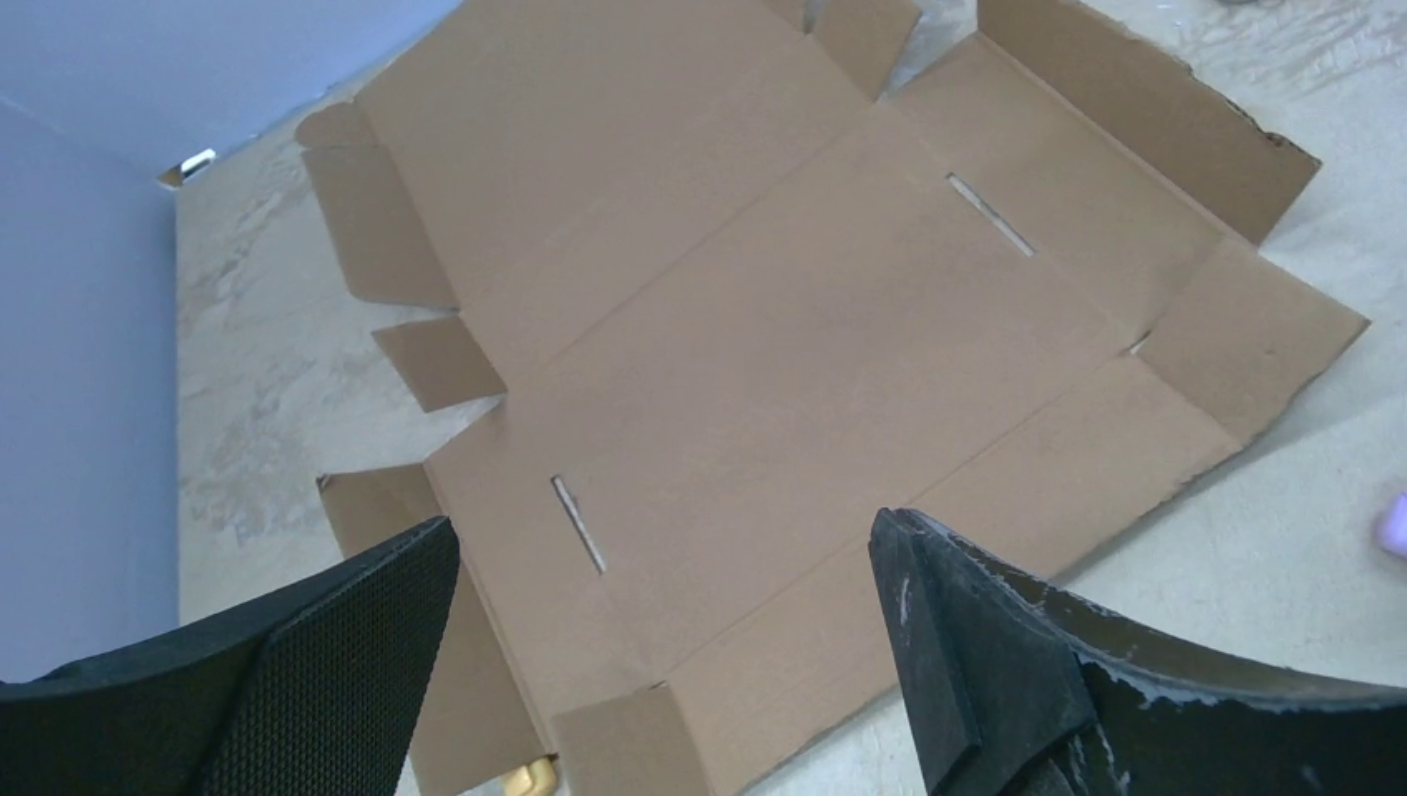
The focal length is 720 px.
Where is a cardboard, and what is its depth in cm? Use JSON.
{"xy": [813, 294], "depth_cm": 36.0}
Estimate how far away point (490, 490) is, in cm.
38.9
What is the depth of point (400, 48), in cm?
55.0
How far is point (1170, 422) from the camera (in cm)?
28.4
